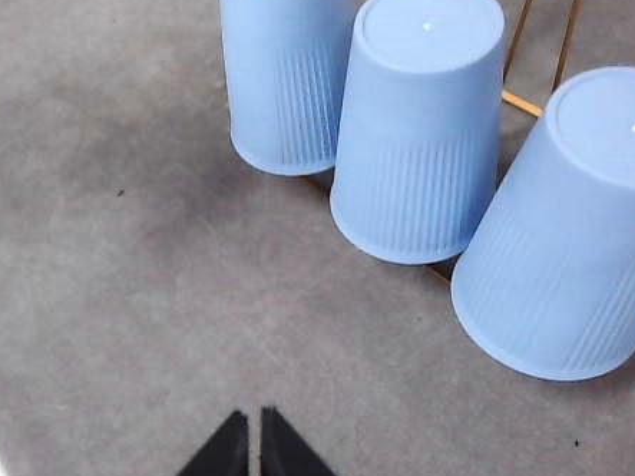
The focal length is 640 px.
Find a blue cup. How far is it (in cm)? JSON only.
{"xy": [416, 167], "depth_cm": 26.8}
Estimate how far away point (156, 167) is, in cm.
43.6
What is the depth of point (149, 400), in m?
0.351
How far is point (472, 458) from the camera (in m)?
0.305
